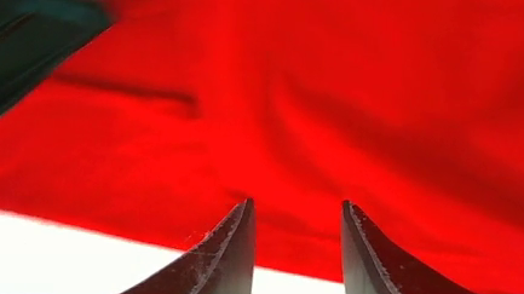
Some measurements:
Q1. Is the red cloth near x=443, y=41 less than 0.07 meters from the gripper's fingertips?
A1. no

